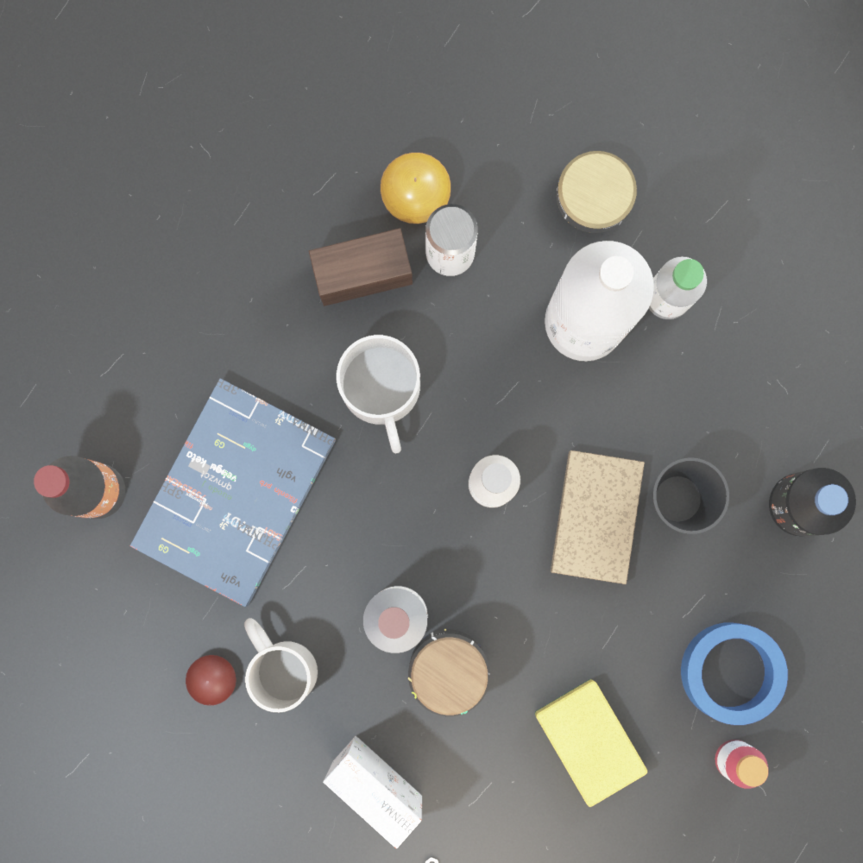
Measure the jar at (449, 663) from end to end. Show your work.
Real span ≈ 8.7 cm
Edge pixels: (449, 629), (449, 715)
Span in pixels = 715 − 629 = 86 px
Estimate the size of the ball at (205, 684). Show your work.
Real span ≈ 5.2 cm
Edge pixels: (193, 697), (228, 662)
Span in pixels = √((228 − 193)² + (697 − 662)²) = 49 px
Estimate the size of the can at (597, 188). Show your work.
Real span ≈ 8.8 cm
Edge pixels: (578, 228), (614, 155)
Span in pixels = √((614 − 578)² + (228 − 155)²) = 81 px
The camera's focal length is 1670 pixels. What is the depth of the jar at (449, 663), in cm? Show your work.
Depth = focal length × real span ÷ span in pixels = 1670 × 8.7 ÷ 86 = 168.9 cm
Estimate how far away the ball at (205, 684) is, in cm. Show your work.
Depth = focal length × real span ÷ span in pixels = 1670 × 5.2 ÷ 49 = 177.2 cm
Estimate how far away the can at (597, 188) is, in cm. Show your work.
Depth = focal length × real span ÷ span in pixels = 1670 × 8.8 ÷ 81 = 181.4 cm
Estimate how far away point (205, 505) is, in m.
1.782
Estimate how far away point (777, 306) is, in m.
1.829
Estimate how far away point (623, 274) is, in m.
1.517
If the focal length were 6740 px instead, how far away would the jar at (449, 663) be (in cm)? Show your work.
Depth = focal length × real span ÷ span in pixels = 6740 × 8.7 ÷ 86 = 681.8 cm
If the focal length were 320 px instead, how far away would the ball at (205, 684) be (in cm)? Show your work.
Depth = focal length × real span ÷ span in pixels = 320 × 5.2 ÷ 49 = 34.0 cm
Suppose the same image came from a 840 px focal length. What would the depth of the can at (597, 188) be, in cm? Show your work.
Depth = focal length × real span ÷ span in pixels = 840 × 8.8 ÷ 81 = 91.3 cm
